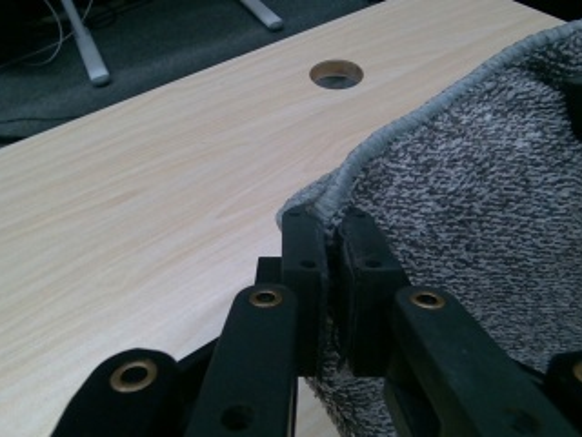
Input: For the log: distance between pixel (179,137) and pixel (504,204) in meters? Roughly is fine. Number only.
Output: 0.27
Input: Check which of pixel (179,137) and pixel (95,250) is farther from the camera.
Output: pixel (179,137)
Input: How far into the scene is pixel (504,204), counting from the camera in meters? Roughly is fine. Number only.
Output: 0.11
